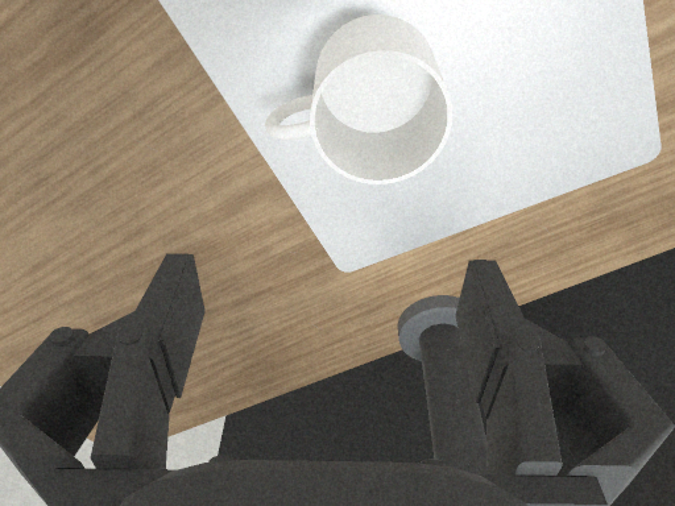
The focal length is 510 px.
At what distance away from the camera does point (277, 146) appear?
431mm

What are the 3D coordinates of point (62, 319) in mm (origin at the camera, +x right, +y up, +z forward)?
(-306, -74, 570)

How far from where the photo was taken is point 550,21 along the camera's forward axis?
36.5 cm

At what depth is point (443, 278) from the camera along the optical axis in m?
0.523

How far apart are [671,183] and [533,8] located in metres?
0.210

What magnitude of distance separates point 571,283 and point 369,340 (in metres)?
0.222

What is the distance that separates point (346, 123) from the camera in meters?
0.412

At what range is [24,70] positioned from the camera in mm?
394

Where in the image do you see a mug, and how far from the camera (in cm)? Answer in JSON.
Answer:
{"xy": [373, 102], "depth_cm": 40.0}

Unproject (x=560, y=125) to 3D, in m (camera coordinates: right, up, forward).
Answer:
(0.181, 0.103, 0.415)

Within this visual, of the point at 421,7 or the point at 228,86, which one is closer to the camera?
the point at 421,7

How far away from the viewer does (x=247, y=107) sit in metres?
0.409

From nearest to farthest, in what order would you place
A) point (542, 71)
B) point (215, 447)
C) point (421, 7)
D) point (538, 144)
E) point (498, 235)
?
point (421, 7) < point (542, 71) < point (538, 144) < point (498, 235) < point (215, 447)

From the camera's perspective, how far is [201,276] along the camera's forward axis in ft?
1.725

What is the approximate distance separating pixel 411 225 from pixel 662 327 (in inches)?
16.36

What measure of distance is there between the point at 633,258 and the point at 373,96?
0.310m

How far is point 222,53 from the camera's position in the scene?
0.383 metres

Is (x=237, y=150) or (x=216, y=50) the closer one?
(x=216, y=50)
